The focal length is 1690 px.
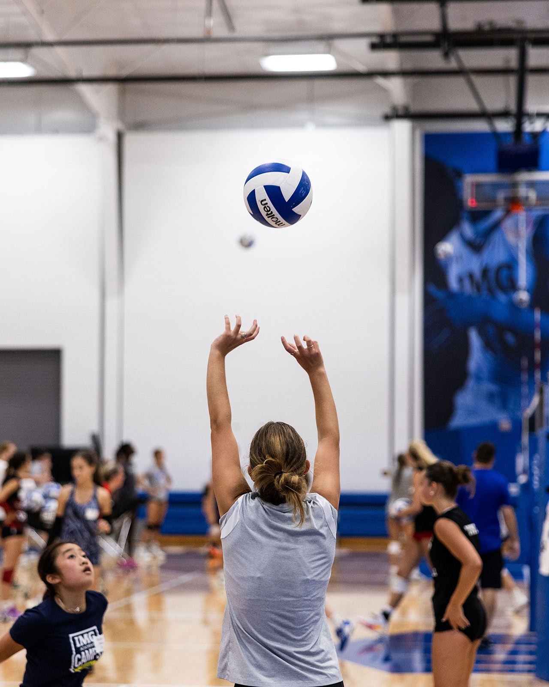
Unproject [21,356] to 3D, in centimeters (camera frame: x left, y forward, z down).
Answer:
(466, 3106, 24)

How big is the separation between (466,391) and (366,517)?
2779 millimetres

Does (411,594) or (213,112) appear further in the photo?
(213,112)

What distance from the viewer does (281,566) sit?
13.9ft

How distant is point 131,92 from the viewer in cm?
3127

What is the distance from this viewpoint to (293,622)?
424 centimetres

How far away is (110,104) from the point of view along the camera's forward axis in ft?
98.5

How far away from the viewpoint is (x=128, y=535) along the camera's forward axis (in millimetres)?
24719

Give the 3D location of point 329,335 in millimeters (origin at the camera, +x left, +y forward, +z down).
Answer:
(-968, 29859, -140)

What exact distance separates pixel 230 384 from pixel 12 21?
8.36 metres

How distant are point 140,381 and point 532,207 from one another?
372 inches

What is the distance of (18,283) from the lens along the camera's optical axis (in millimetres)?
30969

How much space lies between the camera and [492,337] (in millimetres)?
29281

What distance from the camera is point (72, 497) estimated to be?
12.6 meters

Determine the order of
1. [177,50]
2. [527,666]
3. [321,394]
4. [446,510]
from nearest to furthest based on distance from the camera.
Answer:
[321,394] → [446,510] → [527,666] → [177,50]

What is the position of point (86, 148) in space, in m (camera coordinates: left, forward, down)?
(3.44, 30.89, -3.57)

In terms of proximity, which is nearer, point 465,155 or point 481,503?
point 481,503

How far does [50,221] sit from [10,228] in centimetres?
79

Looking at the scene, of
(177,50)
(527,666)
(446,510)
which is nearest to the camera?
(446,510)

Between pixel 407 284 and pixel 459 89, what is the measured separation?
3.79 meters

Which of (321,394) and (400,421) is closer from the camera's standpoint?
(321,394)

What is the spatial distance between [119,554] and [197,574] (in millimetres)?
1125

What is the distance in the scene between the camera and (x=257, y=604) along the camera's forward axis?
4230 mm
